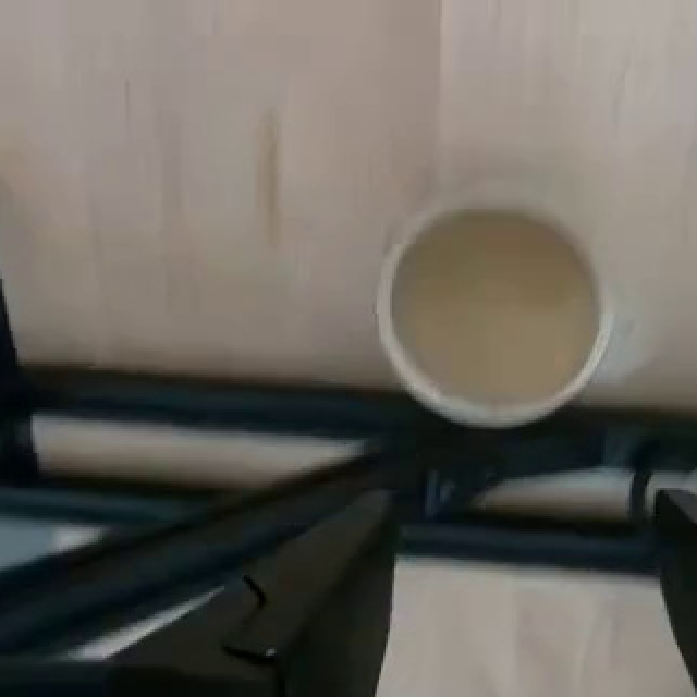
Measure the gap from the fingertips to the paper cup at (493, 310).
approx. 0.075 m

